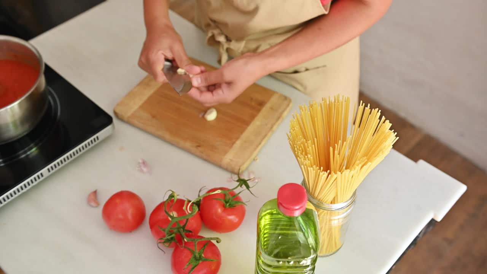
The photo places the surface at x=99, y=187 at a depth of 1142 mm.
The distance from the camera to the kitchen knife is 1215 mm.
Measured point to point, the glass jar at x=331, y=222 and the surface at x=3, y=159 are 549 mm apart.
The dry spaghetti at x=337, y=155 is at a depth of 880 mm.
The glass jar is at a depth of 975 mm.
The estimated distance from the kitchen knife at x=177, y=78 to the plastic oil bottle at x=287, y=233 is 428 mm.
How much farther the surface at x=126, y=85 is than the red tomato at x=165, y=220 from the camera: 296 mm.
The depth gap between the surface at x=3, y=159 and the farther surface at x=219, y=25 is 206 mm.
